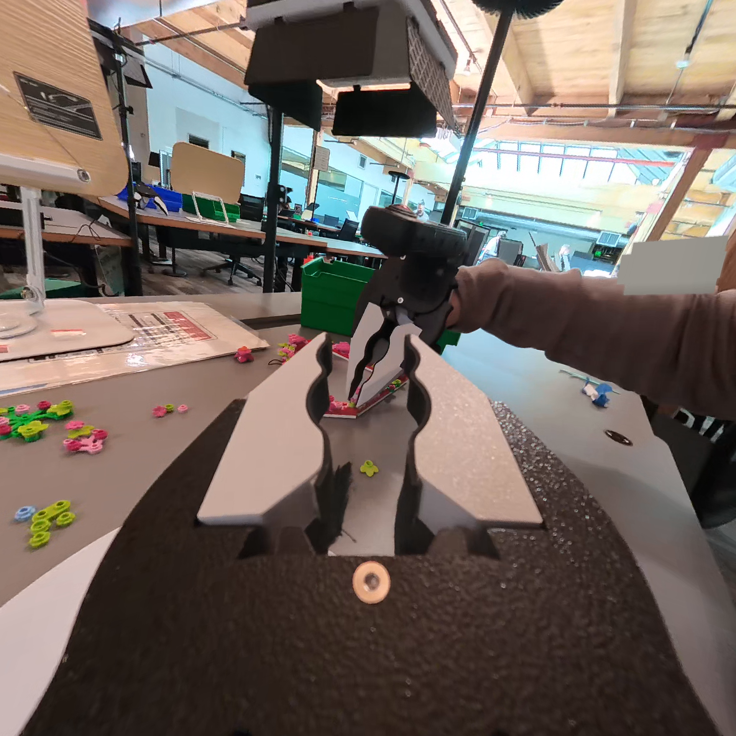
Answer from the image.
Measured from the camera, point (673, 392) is 0.294 m away.
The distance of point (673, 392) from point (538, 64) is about 6.130 m.
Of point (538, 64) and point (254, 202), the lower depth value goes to point (254, 202).
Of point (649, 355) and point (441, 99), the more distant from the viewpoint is point (441, 99).
